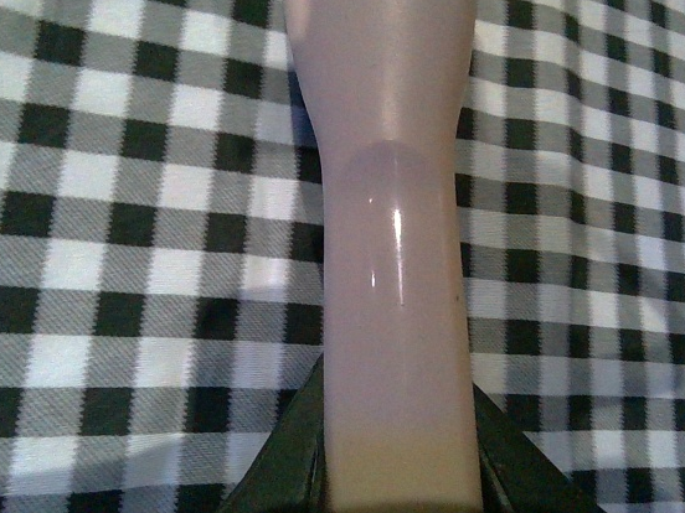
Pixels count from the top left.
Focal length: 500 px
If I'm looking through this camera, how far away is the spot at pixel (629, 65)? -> 164 mm
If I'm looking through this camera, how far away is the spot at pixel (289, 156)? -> 121 mm
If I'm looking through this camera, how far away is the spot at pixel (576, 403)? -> 134 mm
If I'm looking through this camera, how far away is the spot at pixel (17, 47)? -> 106 mm
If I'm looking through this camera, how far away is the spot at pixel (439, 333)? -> 75 mm
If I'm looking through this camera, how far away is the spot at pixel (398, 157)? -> 82 mm
